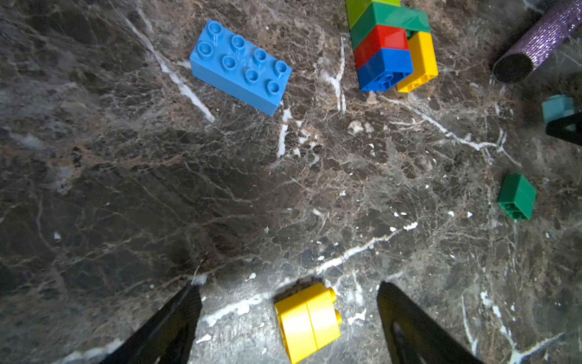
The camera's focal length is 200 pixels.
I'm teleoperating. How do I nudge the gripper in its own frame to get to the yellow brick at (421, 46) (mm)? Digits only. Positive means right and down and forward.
[122, -103, 151]
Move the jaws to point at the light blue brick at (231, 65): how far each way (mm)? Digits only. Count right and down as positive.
[-37, -89]
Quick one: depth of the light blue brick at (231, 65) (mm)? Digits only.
137
